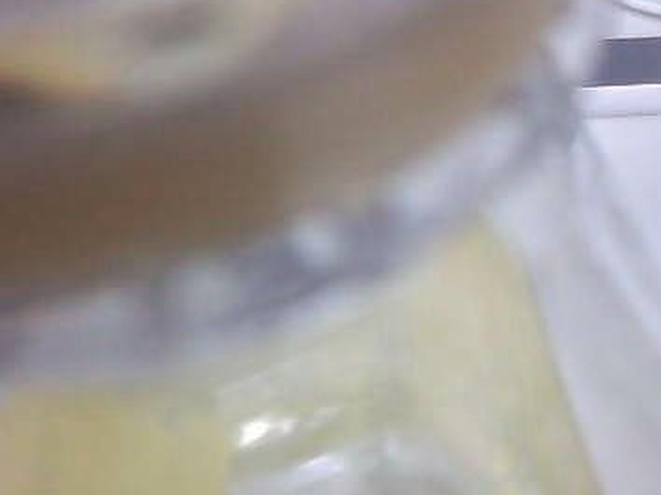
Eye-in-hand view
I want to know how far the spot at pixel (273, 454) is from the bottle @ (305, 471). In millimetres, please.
8 millimetres
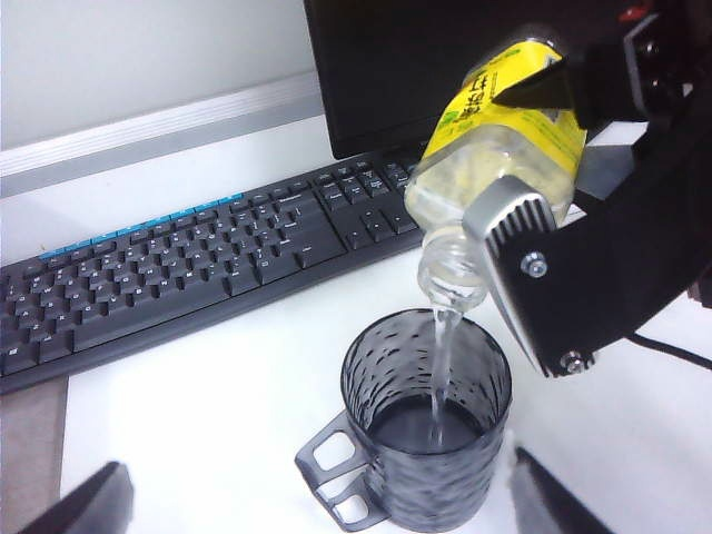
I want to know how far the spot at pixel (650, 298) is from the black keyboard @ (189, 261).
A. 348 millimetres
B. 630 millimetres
A.
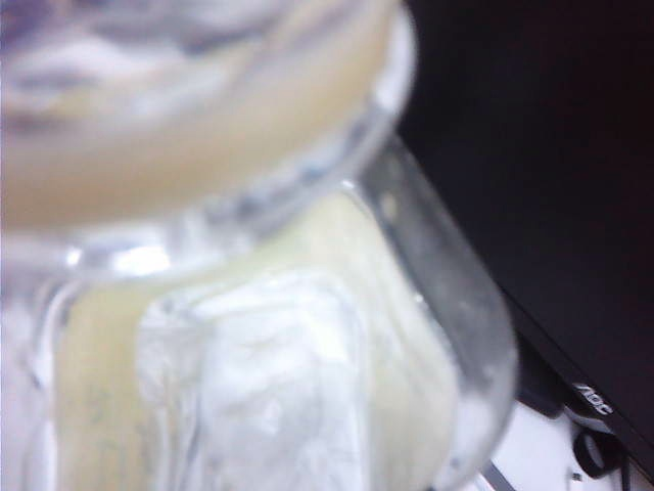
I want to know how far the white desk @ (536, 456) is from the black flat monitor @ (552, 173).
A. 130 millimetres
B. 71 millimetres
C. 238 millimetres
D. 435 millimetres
C.
